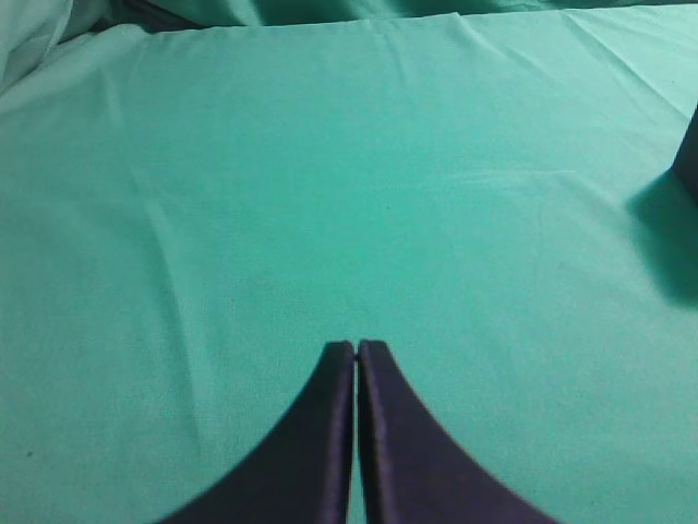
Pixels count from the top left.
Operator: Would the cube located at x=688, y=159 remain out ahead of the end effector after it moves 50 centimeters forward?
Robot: No.
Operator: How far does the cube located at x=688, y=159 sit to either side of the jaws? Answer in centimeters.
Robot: 22.3 centimeters right.
